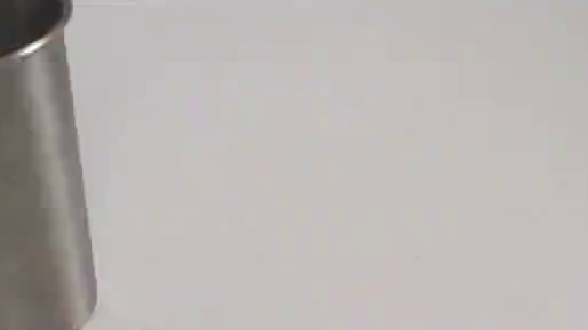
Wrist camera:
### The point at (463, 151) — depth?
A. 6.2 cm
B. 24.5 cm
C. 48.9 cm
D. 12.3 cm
C

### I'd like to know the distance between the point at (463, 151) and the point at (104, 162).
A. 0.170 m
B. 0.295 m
A

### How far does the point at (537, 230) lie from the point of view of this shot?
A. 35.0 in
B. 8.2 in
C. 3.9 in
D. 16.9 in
D

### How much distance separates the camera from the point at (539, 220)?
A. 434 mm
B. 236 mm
A

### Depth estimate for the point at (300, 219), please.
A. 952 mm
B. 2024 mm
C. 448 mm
C

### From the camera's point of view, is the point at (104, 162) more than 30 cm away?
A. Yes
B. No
A

